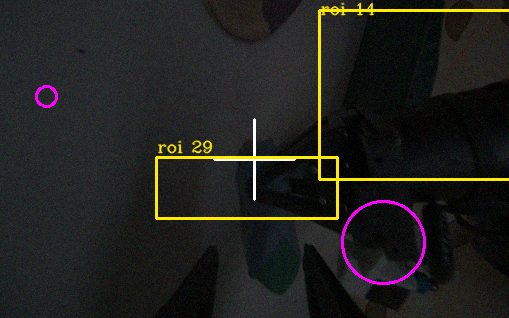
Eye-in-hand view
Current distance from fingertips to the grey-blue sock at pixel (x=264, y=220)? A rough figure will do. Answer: 6cm.
